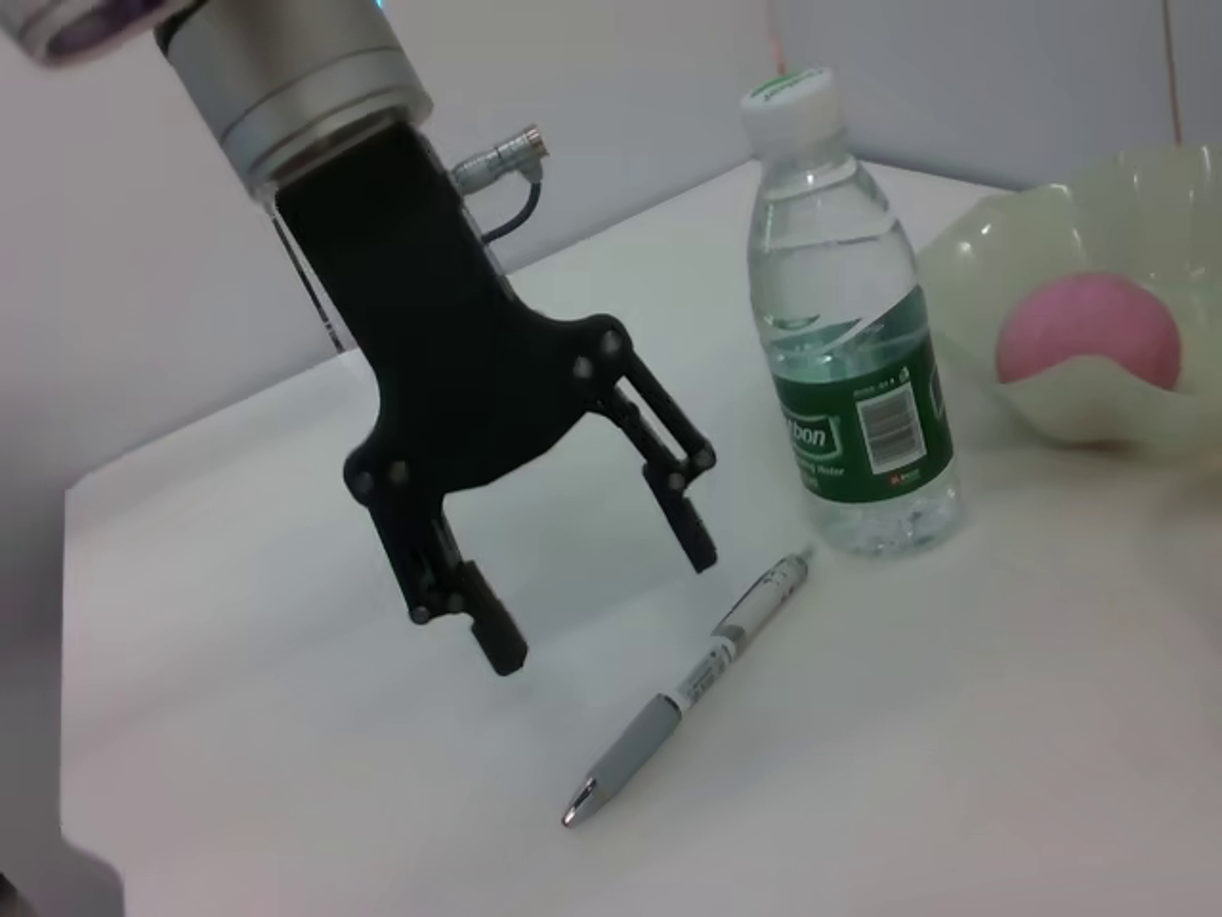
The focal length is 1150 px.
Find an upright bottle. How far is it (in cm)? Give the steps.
Position in the image: (852, 363)
Edge pixels: (782, 79), (900, 552)
Size in the image = √((900 − 782)² + (552 − 79)²) = 487 px
Actual size ≈ 18.1 cm
Depth = focal length × actual size / size in the image = 1150 × 18.1 / 487 = 42.7 cm
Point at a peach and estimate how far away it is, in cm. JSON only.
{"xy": [1083, 329], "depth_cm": 44.5}
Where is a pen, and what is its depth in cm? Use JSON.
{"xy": [692, 682], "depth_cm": 41.1}
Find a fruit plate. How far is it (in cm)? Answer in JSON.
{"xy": [1159, 425], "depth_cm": 42.0}
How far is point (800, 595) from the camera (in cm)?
44.9
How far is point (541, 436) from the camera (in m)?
0.333
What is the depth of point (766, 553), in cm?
48.0
